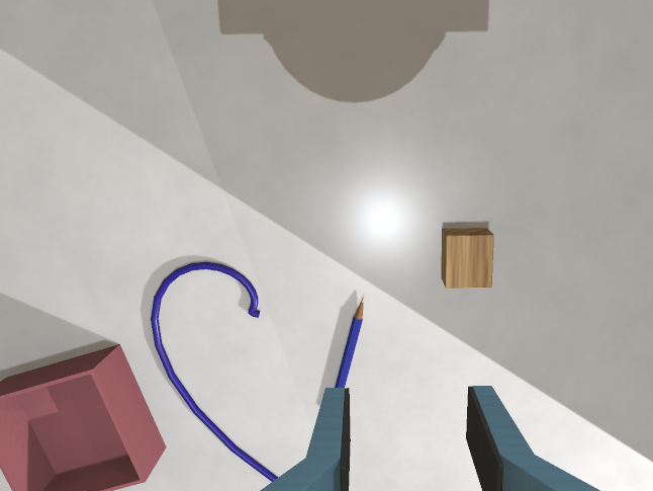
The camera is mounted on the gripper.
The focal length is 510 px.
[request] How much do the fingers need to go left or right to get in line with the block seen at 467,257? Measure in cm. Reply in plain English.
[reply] To be in line with the block seen at 467,257, the fingertips should slide 7.6cm right.
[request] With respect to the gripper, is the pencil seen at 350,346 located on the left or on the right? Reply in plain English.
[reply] Horizontally, the pencil seen at 350,346 is offset from the gripper to the left.
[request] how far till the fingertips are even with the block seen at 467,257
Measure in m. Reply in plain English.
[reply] In the pointing direction, the distance still to close between the jaws and the block seen at 467,257 is 0.298m.
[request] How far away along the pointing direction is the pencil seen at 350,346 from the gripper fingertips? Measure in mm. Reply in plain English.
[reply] The pencil seen at 350,346 lies ahead of the gripper tips, along the gripper axis, by 318mm.
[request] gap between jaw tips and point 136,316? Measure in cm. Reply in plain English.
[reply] Measured from the fingertips, point 136,316 is 41.0cm away.
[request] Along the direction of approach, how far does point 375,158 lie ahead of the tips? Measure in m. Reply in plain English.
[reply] Measured along the approach axis, the fingertips are short of point 375,158 by 0.329m.
